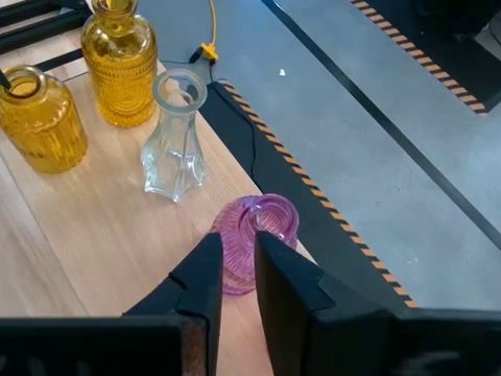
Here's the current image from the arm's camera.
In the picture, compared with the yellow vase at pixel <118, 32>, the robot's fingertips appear lower.
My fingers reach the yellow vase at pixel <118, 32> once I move 3.2 inches to the left, 3.1 inches up and 7.8 inches forward.
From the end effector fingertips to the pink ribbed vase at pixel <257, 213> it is 3.7 inches.
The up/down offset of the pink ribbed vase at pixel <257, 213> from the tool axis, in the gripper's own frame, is 1.1 inches down.
